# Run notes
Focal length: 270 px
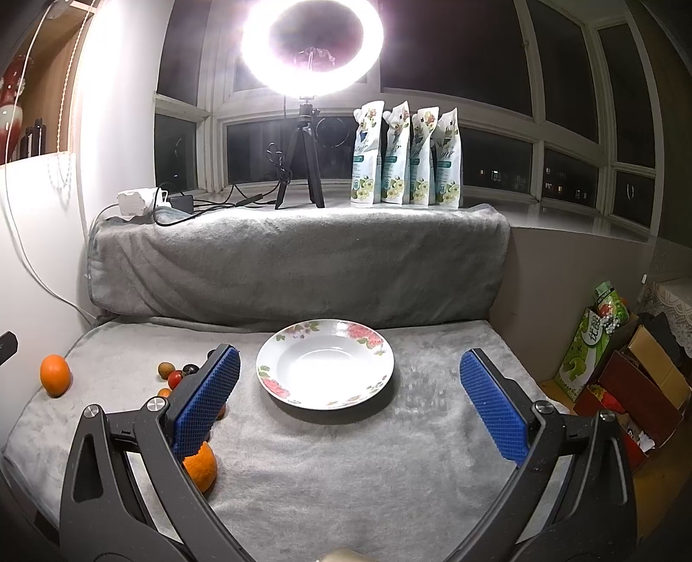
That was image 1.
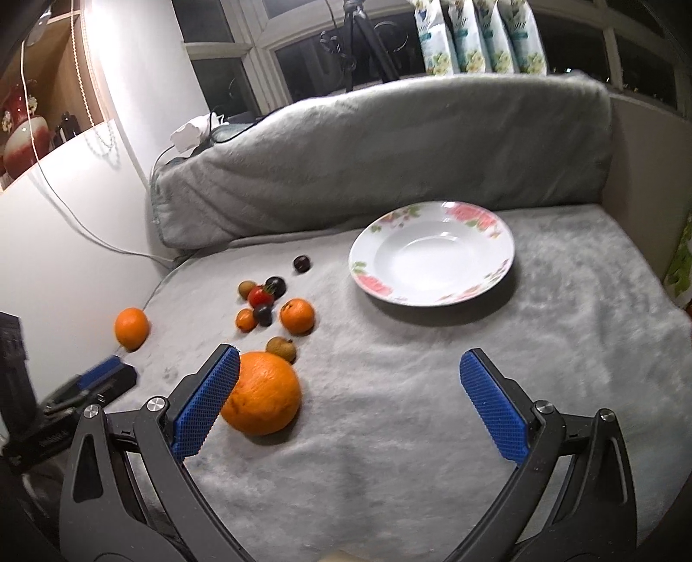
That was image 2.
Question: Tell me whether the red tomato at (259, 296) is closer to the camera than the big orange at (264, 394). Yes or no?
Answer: No

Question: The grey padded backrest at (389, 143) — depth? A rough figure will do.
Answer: 31 cm

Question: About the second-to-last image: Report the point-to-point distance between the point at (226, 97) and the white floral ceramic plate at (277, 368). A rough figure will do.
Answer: 116 cm

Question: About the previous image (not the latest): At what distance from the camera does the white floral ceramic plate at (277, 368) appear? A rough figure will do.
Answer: 34 cm

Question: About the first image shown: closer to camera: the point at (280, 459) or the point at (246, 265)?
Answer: The point at (280, 459)

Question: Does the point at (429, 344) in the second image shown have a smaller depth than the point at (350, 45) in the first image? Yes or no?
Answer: Yes

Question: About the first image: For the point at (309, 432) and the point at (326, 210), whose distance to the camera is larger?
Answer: The point at (326, 210)

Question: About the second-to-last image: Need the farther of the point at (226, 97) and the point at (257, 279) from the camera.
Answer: The point at (226, 97)

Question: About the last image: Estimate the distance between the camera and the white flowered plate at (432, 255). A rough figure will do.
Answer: 30 cm

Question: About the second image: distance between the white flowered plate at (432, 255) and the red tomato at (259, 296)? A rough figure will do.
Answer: 21 cm

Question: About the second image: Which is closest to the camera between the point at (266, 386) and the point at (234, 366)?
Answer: The point at (234, 366)

